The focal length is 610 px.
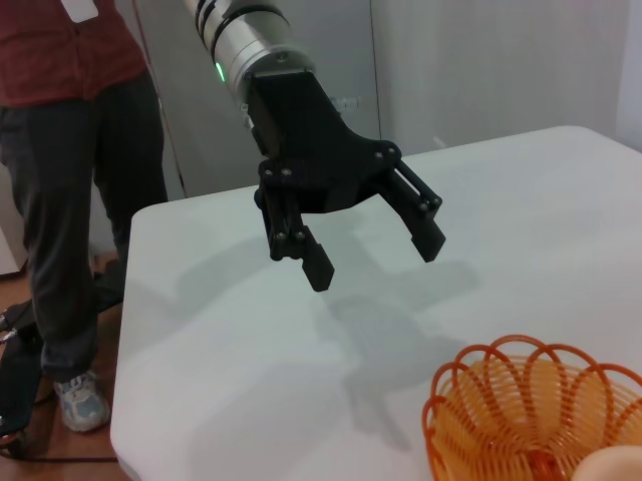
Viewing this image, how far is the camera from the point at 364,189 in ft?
1.238

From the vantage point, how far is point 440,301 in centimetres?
51.0

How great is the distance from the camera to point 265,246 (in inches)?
24.25

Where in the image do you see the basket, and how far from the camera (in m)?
(451, 402), 0.335 m

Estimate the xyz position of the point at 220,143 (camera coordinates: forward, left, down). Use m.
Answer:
(2.025, 0.358, -0.329)

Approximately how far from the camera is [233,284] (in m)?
0.559

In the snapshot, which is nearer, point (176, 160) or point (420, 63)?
point (420, 63)

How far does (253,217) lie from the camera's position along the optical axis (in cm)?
67.5

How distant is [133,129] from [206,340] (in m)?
0.886

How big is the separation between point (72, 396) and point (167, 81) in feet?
3.286

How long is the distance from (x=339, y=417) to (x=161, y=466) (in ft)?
0.383

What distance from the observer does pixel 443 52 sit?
5.209 feet

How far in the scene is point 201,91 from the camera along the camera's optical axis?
1.934 m

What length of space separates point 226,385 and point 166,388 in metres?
0.044

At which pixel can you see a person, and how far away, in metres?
(70,150), 1.152 metres

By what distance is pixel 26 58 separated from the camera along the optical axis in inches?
40.94

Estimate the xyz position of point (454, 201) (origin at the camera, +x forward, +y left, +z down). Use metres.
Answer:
(0.666, -0.139, -0.044)

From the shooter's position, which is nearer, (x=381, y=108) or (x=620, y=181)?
(x=620, y=181)

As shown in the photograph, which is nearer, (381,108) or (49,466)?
(49,466)
